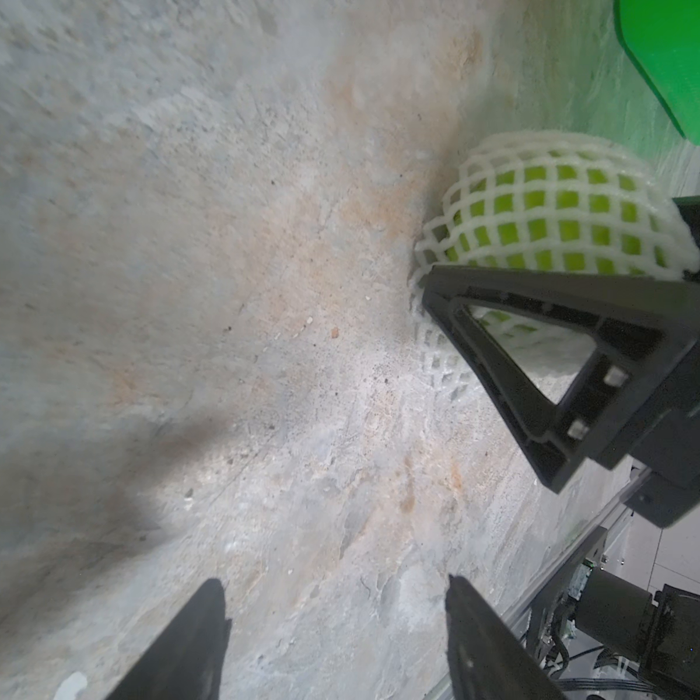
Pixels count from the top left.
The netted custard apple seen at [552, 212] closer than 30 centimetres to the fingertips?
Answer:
Yes.
